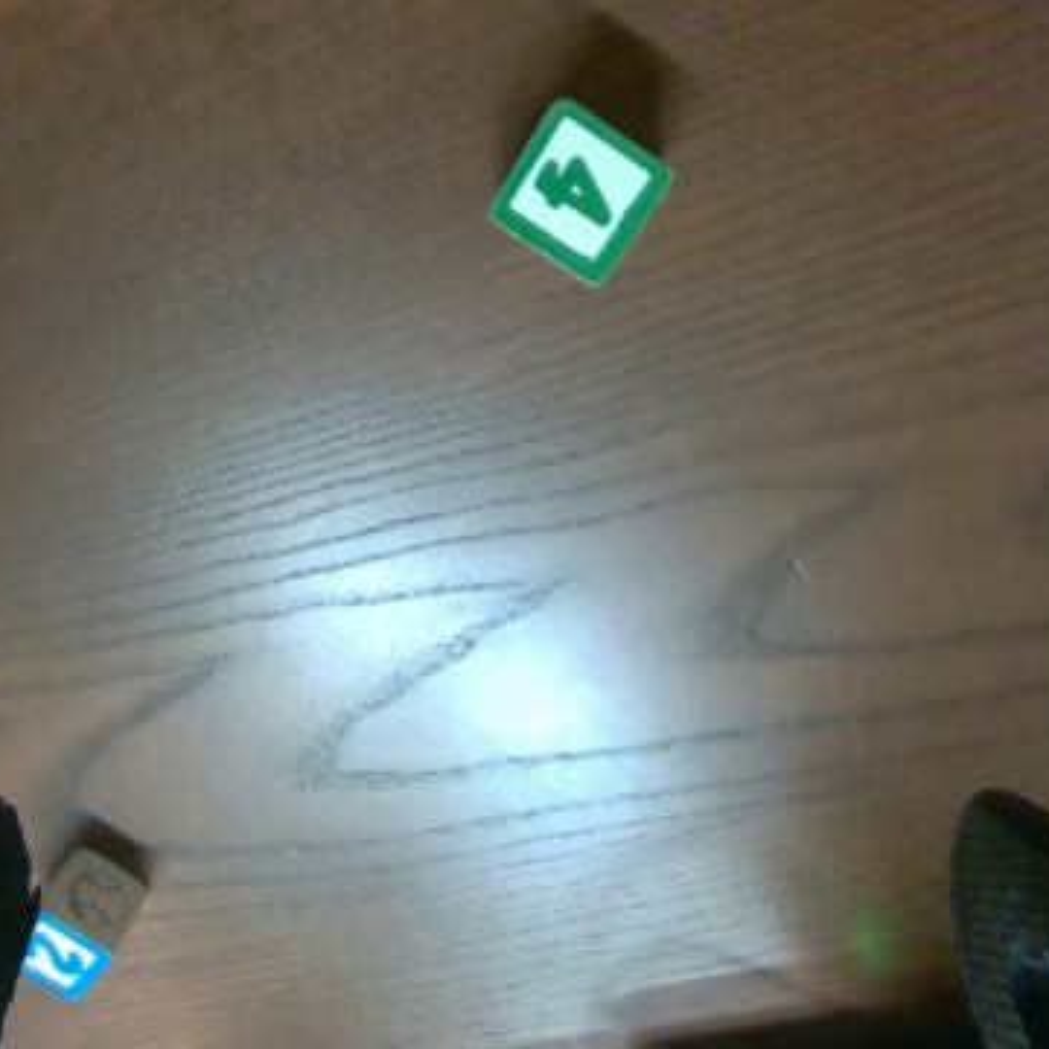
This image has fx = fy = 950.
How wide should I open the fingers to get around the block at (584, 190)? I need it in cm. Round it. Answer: Approximately 3 centimeters
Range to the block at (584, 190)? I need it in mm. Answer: Approximately 202 millimeters
